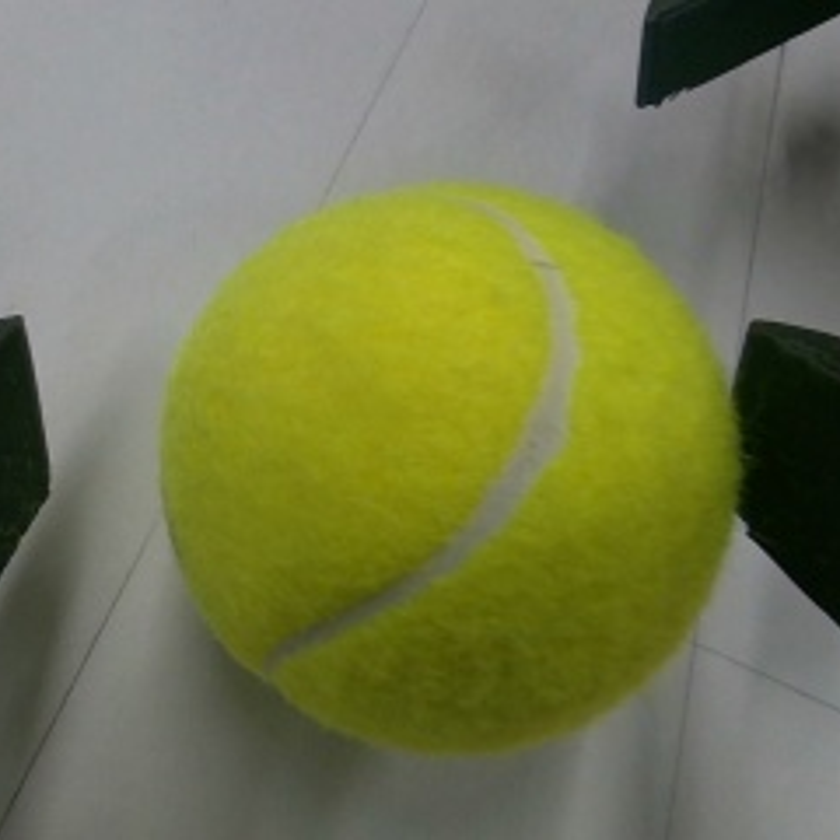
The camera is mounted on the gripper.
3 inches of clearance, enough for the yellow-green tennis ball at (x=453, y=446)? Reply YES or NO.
YES
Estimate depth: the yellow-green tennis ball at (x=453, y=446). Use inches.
2.5 inches
